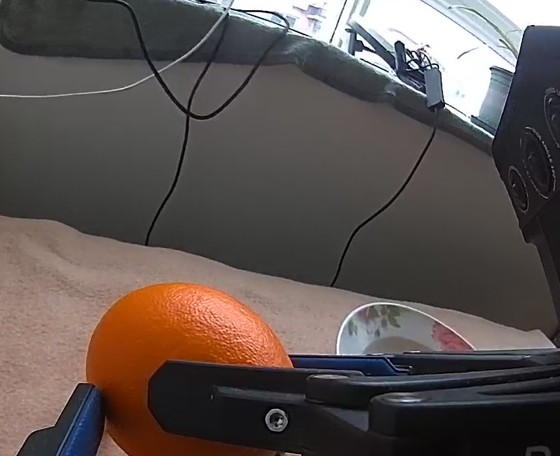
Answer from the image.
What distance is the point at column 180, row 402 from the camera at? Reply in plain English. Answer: 90 millimeters.
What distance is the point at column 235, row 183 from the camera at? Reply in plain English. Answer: 453 millimeters.
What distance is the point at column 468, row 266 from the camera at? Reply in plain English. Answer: 610 millimeters.
